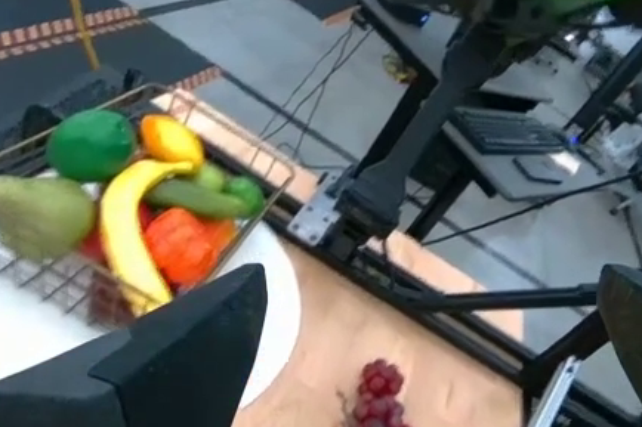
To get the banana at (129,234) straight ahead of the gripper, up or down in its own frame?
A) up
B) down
B
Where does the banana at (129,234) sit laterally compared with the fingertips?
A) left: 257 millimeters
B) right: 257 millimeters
A
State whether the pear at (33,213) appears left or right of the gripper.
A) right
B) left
B
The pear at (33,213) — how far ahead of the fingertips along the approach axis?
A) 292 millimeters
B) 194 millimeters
A
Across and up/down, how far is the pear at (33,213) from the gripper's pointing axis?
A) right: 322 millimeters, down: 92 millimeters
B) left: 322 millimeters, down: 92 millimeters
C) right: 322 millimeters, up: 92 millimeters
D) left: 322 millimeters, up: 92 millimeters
B
